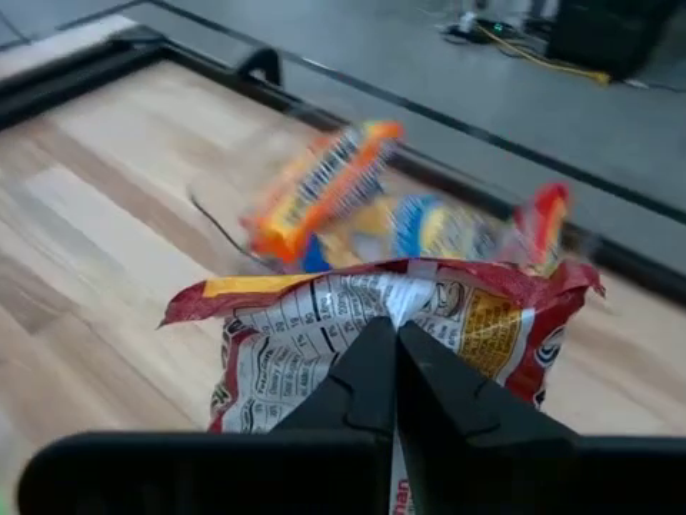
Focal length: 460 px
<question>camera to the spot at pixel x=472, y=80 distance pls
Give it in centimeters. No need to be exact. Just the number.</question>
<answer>234</answer>
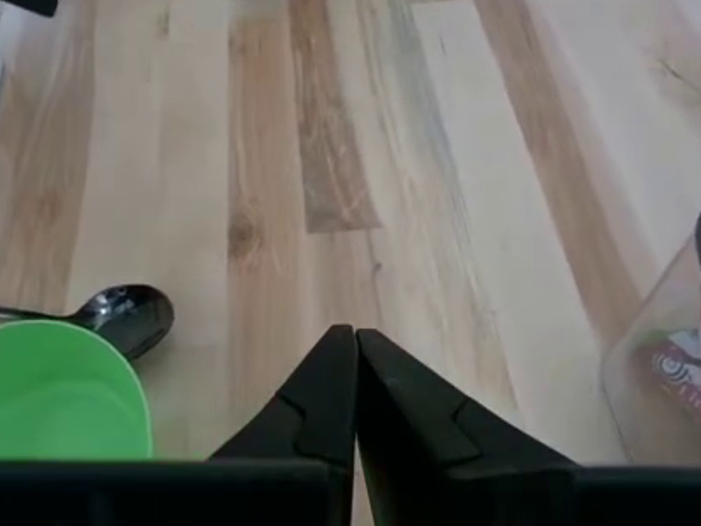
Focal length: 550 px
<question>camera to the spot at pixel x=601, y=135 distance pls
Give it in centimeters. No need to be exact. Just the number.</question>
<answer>34</answer>
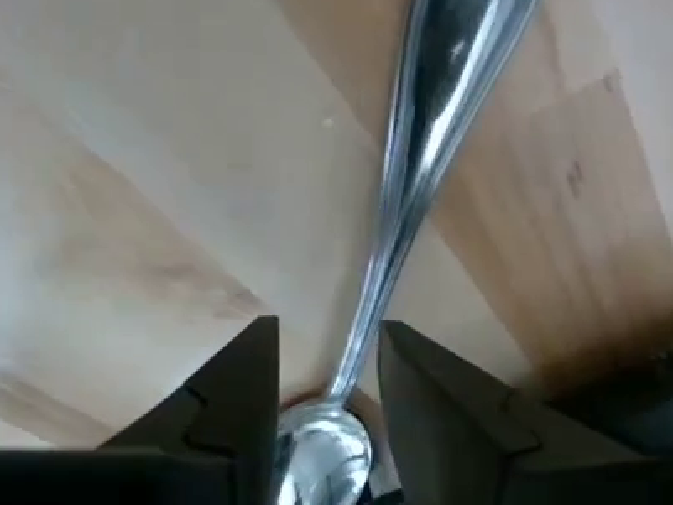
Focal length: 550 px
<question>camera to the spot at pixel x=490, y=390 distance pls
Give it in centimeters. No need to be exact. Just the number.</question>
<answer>8</answer>
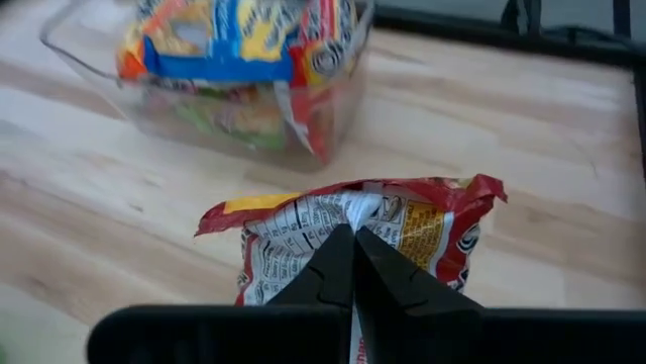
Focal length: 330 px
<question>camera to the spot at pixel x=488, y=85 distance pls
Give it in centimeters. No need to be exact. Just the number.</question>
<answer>34</answer>
